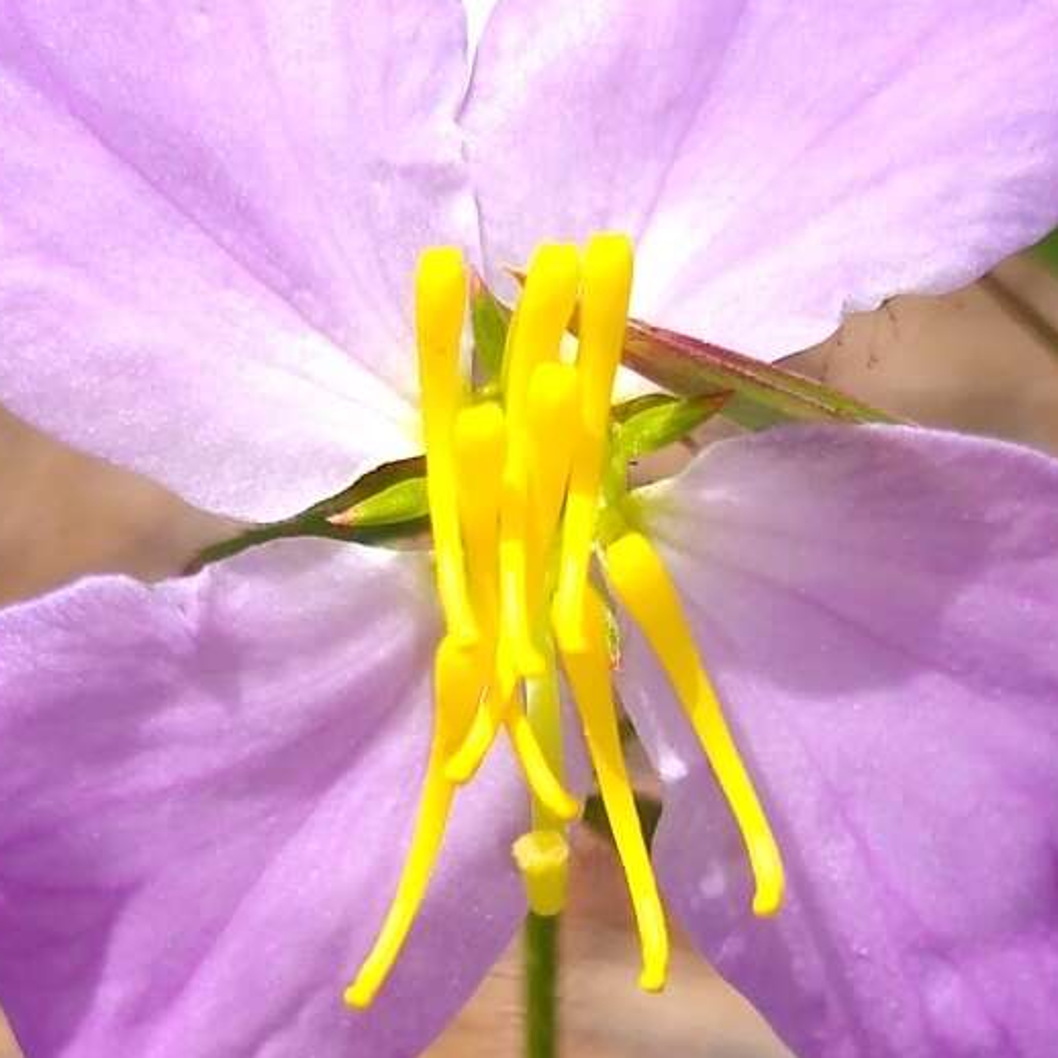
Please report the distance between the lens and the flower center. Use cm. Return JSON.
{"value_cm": 10.7}
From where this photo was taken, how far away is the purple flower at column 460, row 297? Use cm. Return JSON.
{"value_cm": 10.6}
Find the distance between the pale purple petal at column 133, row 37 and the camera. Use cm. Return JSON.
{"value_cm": 11.0}
